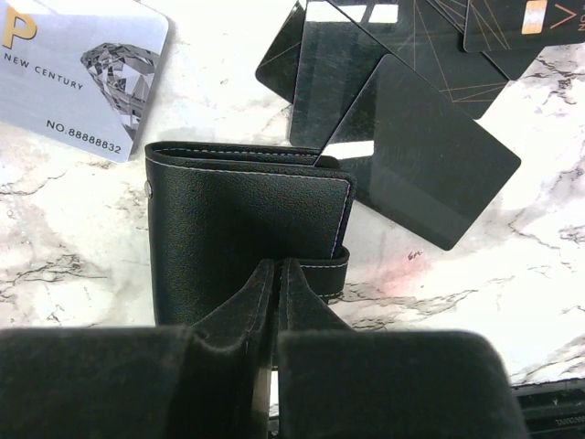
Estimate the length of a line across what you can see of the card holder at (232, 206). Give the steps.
Actual span: about 7.8 cm
Edge pixels: (150, 233), (344, 233)
Span in the image = 344 - 150 = 194 px
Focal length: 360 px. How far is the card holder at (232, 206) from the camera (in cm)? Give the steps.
Depth = focal length * actual span / span in the image = 360 * 7.8 / 194 = 14.5 cm
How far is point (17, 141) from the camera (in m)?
0.13
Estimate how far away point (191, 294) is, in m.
0.16
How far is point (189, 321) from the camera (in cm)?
16.4
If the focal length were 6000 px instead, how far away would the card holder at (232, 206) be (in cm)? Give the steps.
Depth = focal length * actual span / span in the image = 6000 * 7.8 / 194 = 241.2 cm
